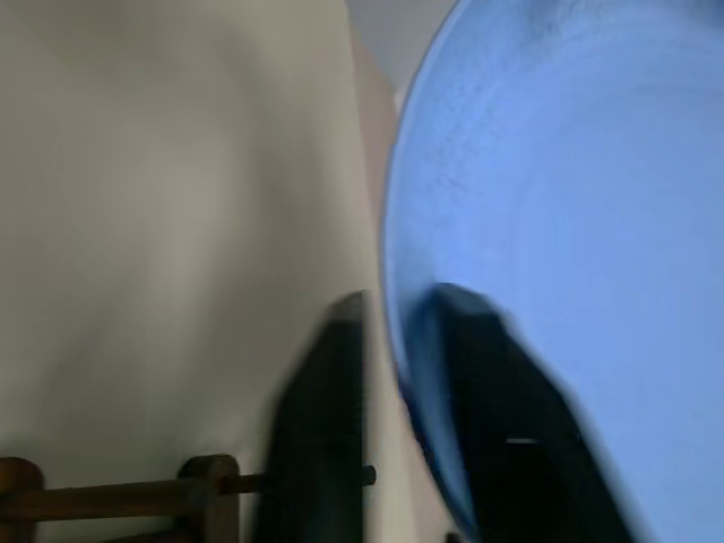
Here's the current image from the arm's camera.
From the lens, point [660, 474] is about 0.114 m away.
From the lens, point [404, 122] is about 0.092 m away.
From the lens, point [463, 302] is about 0.085 m away.
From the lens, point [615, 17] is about 0.129 m away.
